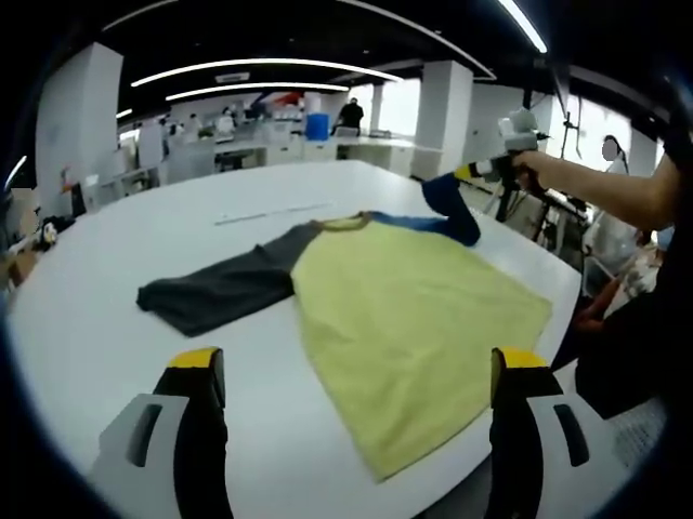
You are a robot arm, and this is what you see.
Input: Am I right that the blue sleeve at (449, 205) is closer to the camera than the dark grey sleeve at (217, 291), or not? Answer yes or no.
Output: No.
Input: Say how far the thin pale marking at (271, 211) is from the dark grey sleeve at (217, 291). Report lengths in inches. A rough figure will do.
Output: About 12 inches.
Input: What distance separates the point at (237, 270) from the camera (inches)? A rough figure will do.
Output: About 12 inches.
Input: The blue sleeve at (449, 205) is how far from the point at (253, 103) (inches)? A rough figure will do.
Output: About 268 inches.
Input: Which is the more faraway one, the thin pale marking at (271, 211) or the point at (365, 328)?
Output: The thin pale marking at (271, 211).
